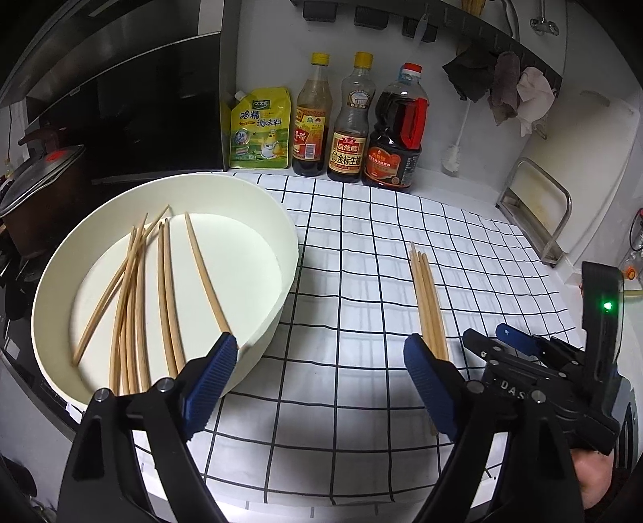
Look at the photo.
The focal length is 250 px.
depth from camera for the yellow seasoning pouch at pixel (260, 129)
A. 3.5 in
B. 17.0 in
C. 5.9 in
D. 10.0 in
B
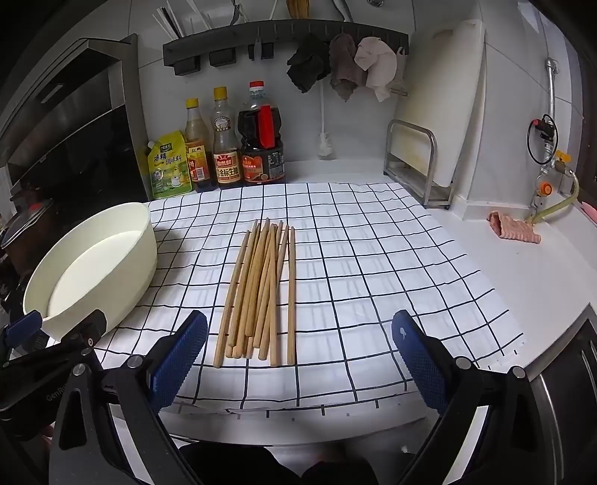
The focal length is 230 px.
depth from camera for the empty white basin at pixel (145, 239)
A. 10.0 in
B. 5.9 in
A
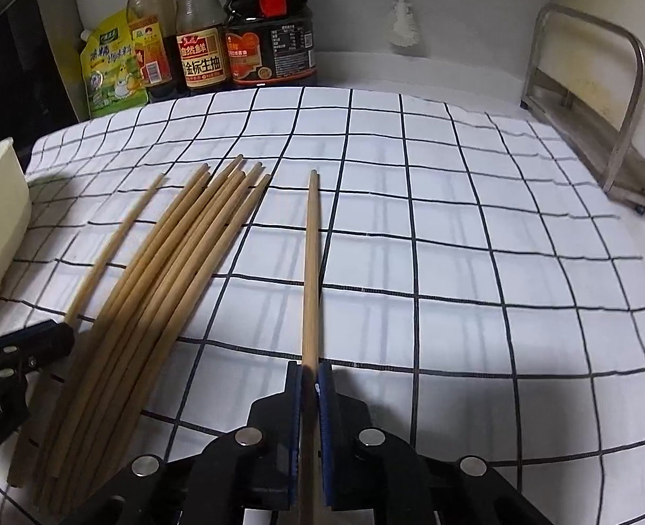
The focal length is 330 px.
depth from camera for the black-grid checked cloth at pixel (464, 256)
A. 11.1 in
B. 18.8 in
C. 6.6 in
C
